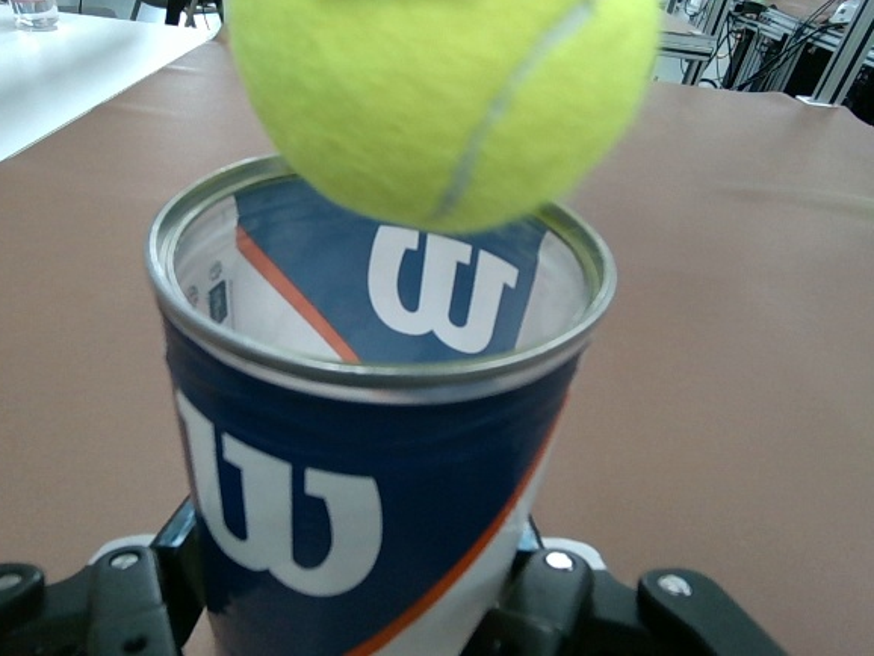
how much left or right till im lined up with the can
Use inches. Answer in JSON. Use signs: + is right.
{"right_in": 0.3}
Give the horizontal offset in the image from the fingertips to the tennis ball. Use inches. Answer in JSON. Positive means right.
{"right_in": 0.7}
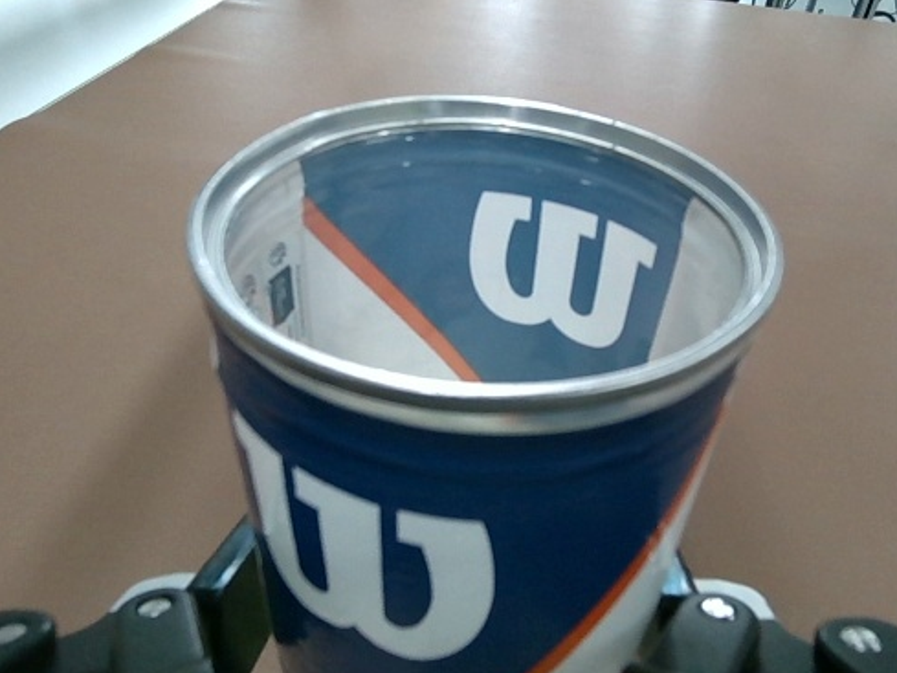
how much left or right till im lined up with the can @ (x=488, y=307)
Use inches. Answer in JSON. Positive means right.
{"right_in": 0.3}
